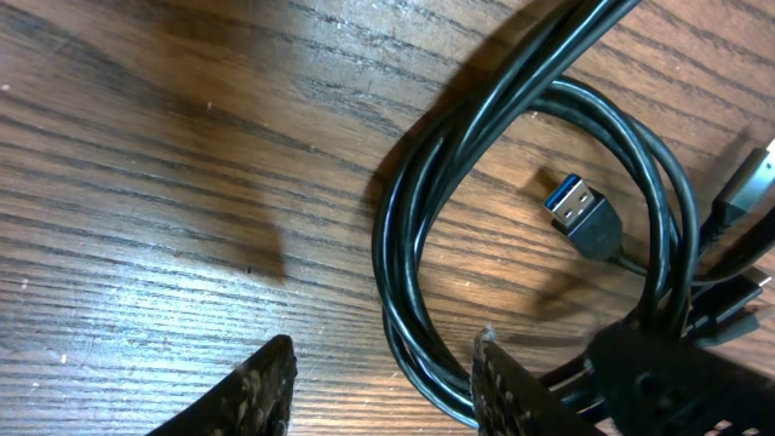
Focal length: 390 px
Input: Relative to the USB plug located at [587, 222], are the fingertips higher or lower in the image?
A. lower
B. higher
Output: A
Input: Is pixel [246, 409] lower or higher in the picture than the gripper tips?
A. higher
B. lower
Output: B
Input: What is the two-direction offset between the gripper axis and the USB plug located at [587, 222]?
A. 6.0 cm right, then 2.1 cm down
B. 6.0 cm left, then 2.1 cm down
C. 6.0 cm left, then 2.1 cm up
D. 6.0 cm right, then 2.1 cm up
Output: D
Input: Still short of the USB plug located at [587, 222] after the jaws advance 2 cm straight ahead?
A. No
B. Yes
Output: B
